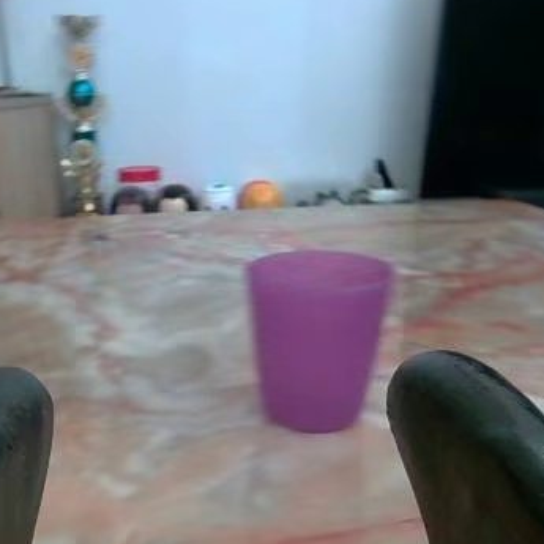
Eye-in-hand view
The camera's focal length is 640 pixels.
How long is the cup located at (x=336, y=336), measured along its longest visible side in centimeters? -> 9.6 cm
Width of the cup located at (x=336, y=336) please. Answer in centimeters. -> 5.9 cm
